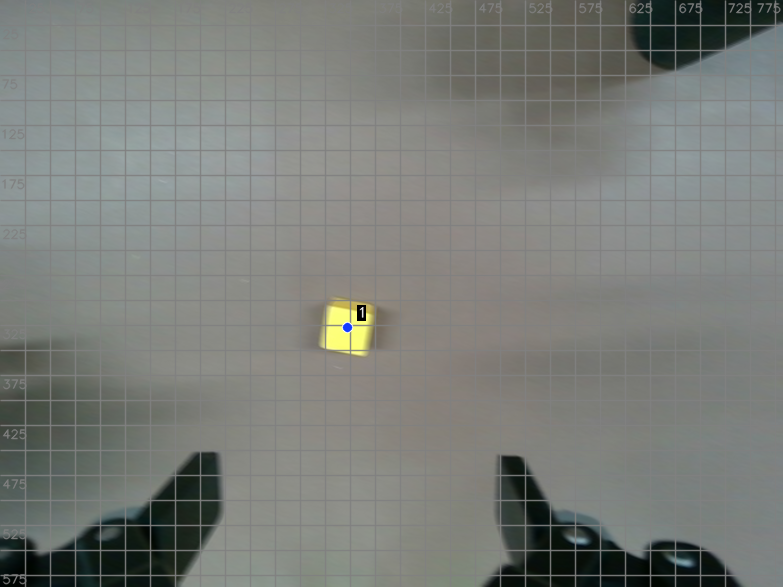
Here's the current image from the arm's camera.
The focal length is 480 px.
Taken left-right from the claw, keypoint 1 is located 3.8 cm left.
